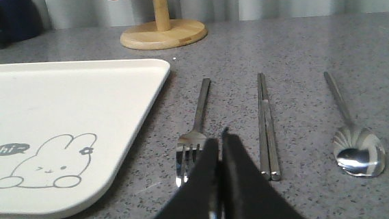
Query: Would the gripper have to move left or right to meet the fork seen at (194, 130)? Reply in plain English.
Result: Left.
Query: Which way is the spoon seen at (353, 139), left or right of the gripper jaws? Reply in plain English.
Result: right
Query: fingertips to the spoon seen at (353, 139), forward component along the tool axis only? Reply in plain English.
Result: I'd say 5.2 in.
